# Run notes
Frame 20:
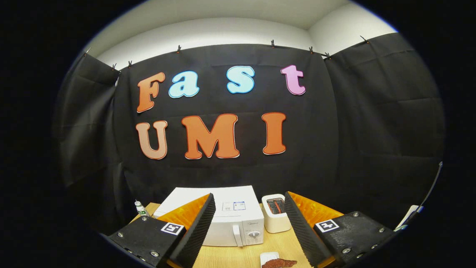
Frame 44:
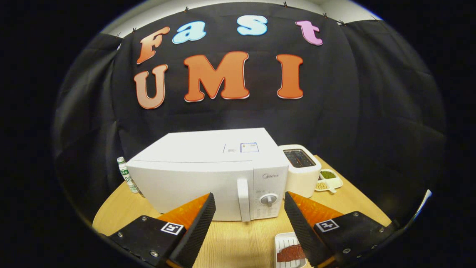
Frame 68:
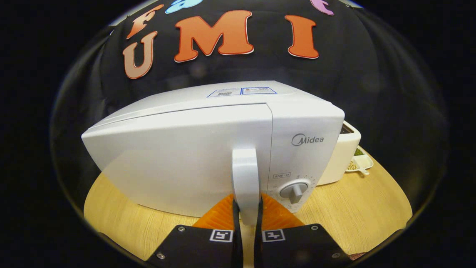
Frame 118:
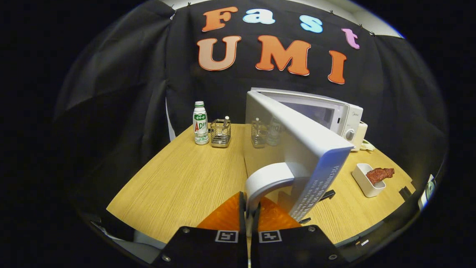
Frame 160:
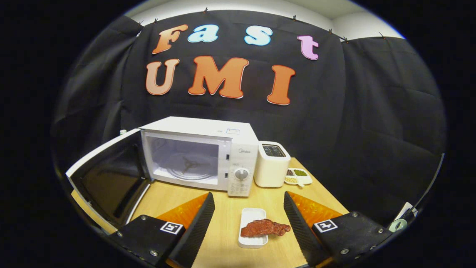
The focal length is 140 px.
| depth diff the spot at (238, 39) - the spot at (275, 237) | 439 millimeters |
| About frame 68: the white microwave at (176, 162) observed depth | 128 millimeters |
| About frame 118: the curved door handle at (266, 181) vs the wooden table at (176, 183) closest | The curved door handle |
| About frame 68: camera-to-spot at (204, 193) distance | 157 millimeters |
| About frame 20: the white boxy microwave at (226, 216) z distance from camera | 363 millimeters |
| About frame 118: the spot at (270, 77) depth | 749 millimeters |
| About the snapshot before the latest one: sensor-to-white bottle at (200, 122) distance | 506 millimeters |
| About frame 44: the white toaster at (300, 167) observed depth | 354 millimeters |
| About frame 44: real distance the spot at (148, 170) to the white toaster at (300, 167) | 398 millimeters |
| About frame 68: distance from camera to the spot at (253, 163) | 104 millimeters |
